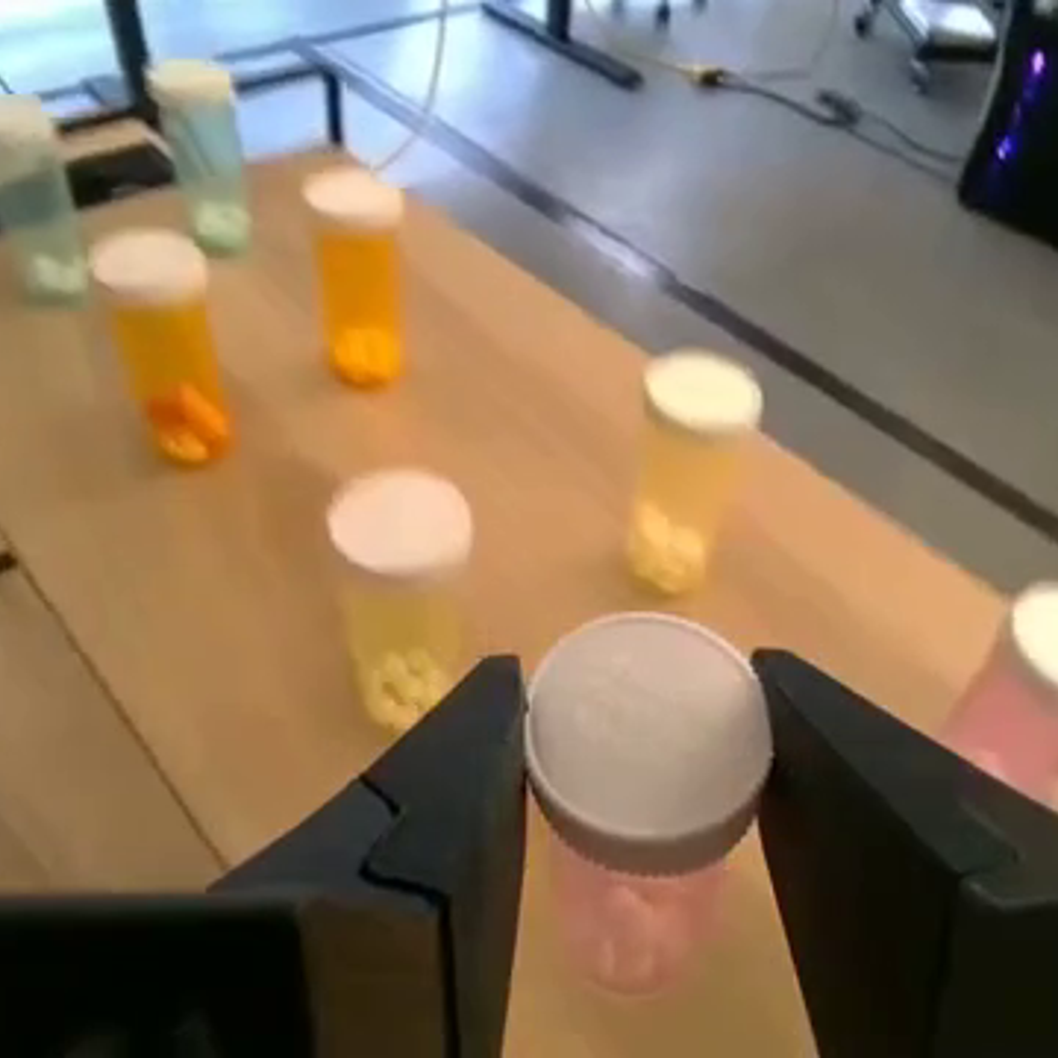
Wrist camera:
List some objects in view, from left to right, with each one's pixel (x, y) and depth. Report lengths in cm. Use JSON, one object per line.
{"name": "yellow pill bottle", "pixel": [151, 286], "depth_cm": 22.7}
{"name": "yellow pill bottle", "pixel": [357, 218], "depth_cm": 25.9}
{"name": "yellow pill bottle", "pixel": [404, 536], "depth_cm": 17.7}
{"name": "yellow pill bottle", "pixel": [703, 409], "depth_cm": 20.8}

